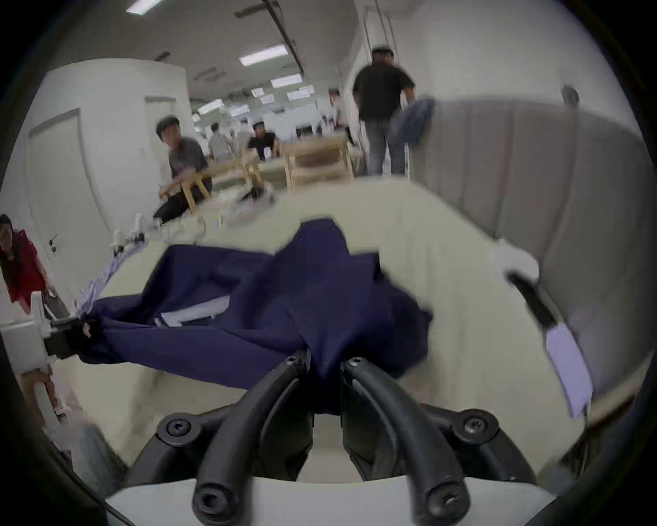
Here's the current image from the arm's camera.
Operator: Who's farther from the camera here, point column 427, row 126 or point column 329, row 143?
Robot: Point column 329, row 143.
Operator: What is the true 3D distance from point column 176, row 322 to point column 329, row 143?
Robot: ~1419 millimetres.
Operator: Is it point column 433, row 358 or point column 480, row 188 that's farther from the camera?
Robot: Point column 480, row 188.
